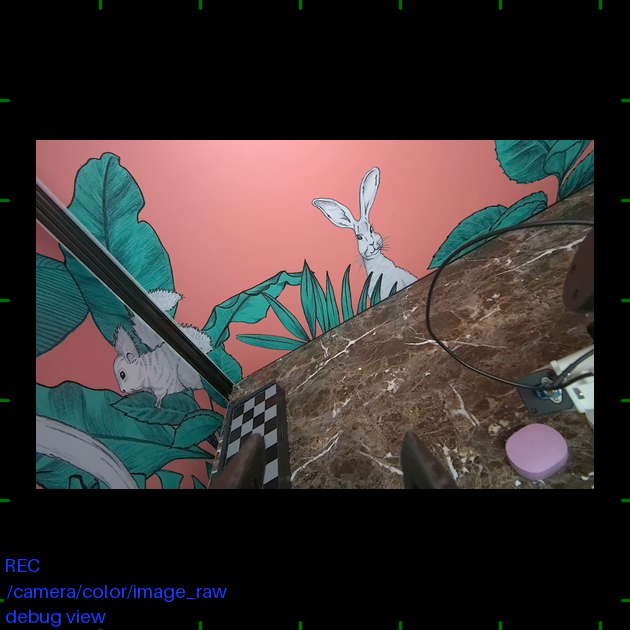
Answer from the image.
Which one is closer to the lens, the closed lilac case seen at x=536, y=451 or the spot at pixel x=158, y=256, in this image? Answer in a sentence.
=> I'd say the closed lilac case seen at x=536, y=451.
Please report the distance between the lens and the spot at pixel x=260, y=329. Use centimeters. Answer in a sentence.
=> Its depth is about 69.2 cm.
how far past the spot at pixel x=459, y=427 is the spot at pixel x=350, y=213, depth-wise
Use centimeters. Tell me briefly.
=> 23.8 cm farther.
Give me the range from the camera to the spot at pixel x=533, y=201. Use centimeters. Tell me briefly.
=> Close to 59.2 cm.
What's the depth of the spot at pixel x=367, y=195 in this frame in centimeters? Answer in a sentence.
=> The depth is 56.1 cm.
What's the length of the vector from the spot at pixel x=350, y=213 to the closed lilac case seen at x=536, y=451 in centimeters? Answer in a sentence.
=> It comes to 50.8 cm.
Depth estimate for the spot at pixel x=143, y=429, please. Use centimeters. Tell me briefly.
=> Close to 49.8 cm.
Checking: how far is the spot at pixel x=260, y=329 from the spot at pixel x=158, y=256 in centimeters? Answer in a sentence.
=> They're about 28.5 cm apart.
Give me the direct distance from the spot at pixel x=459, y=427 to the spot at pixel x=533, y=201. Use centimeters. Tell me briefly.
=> ~61.0 cm
